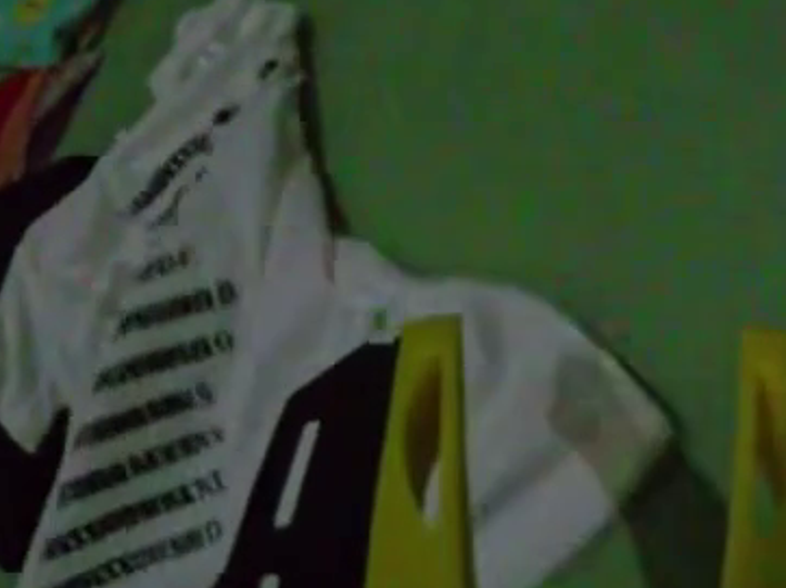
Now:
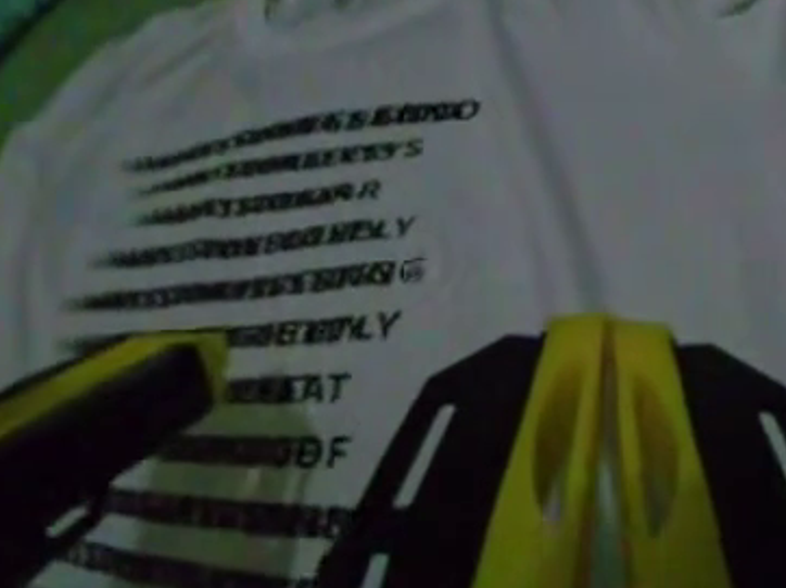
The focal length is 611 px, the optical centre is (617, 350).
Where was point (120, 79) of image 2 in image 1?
out of view
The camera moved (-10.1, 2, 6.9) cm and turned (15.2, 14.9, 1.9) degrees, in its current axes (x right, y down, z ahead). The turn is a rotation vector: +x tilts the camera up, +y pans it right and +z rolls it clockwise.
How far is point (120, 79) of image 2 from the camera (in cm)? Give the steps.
Match in image 1: out of view, so can't triangulate
Estimated depth ≈ 46.1 cm
